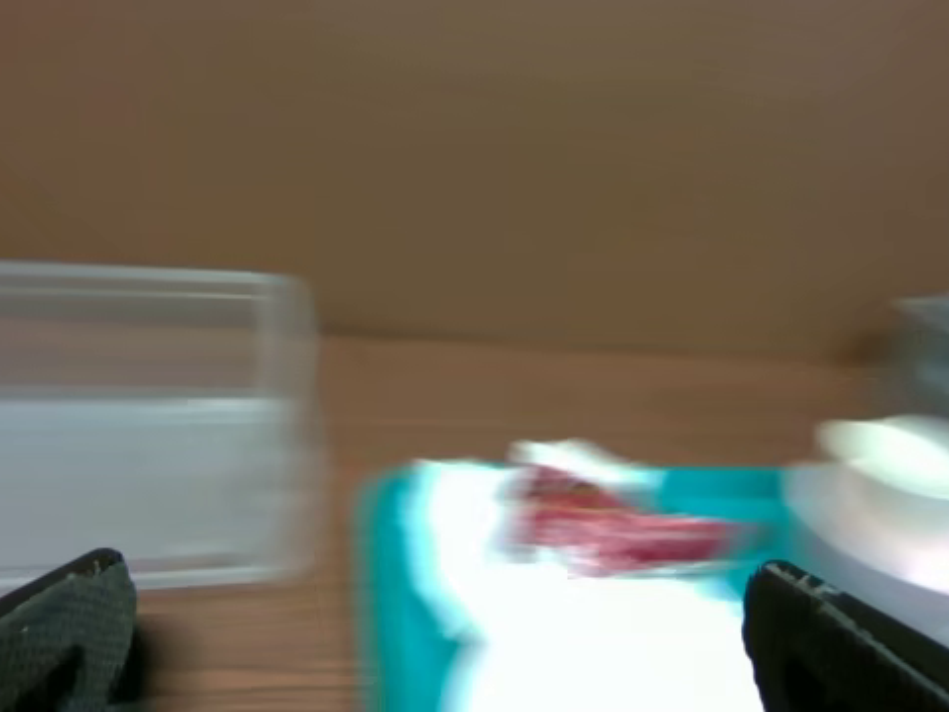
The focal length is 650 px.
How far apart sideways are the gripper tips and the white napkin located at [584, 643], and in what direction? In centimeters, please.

right 6.8 centimeters

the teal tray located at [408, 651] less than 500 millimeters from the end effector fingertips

yep

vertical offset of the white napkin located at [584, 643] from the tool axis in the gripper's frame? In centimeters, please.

down 18.5 centimeters

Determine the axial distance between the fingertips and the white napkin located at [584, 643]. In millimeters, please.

144 millimeters

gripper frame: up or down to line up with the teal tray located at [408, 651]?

down

